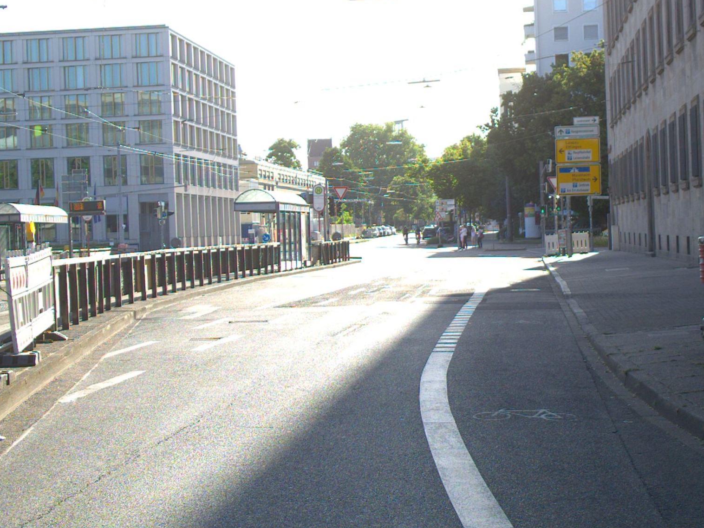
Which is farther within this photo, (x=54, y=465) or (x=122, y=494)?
(x=54, y=465)

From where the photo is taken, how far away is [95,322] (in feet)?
78.1

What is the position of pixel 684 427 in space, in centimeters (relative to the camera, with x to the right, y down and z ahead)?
(255, 124, 1224)

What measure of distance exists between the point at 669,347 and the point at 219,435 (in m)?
7.14

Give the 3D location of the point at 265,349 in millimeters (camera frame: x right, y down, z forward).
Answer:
(-1051, 1043, 19438)

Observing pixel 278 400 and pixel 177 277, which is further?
pixel 177 277

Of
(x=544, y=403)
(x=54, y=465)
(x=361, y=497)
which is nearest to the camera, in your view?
(x=361, y=497)

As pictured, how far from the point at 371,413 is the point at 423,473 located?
3.23m

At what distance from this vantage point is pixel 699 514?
874 cm

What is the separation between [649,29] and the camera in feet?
209

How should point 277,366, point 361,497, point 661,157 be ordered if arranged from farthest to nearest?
point 661,157, point 277,366, point 361,497

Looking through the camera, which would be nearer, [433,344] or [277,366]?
[277,366]

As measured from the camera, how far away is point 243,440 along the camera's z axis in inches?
455

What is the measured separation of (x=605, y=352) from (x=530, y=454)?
822 centimetres

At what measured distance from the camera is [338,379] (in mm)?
15819

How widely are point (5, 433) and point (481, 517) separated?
4.51m

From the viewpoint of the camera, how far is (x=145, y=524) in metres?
8.33

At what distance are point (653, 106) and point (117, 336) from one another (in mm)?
46233

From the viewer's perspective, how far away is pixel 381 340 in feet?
68.1

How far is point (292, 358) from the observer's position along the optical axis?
18.4 meters

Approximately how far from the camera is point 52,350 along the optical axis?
1642 cm

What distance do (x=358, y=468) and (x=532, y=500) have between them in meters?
1.48

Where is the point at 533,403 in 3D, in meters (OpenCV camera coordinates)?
(1.56, 1.19, 13.72)
